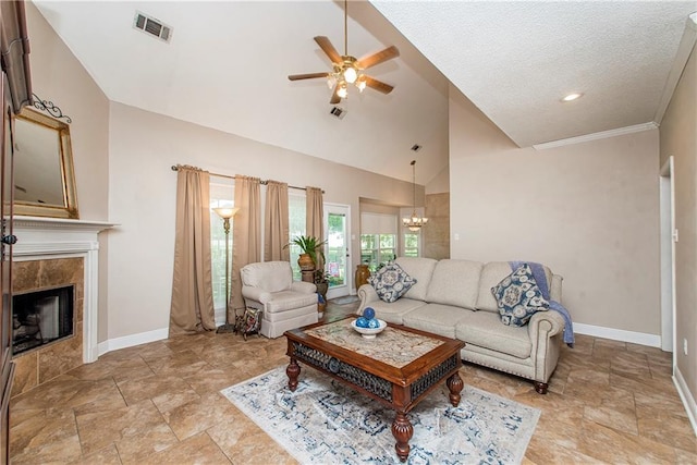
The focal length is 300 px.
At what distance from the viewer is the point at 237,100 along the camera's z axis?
162 inches

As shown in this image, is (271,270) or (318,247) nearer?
(271,270)

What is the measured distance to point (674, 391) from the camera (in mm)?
2480

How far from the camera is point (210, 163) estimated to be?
170 inches

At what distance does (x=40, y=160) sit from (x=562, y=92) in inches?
183

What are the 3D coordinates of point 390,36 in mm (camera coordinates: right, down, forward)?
(537, -2511, 3865)

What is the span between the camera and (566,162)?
13.4 feet

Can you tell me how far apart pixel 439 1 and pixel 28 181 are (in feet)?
11.4

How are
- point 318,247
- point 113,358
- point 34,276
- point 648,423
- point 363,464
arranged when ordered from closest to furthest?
point 363,464
point 648,423
point 34,276
point 113,358
point 318,247

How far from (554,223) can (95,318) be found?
5.68m

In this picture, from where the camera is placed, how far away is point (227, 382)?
267cm

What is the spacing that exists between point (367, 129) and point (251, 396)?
4780 millimetres

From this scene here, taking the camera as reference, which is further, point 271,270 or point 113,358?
point 271,270

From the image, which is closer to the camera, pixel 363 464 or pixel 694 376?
pixel 363 464

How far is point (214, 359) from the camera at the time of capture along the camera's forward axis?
315 cm

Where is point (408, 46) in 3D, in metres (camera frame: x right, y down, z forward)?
(0.81, -2.51, 4.07)

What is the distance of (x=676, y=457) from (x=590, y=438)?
40cm

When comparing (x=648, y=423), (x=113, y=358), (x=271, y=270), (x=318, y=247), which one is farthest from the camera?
(x=318, y=247)

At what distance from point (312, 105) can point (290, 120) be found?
0.42 m

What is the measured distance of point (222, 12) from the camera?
3.08m

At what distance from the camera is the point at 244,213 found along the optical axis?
4.58 meters

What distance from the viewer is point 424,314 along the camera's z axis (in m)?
3.17

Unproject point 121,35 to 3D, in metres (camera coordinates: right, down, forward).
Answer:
(-2.23, -1.93, 2.96)
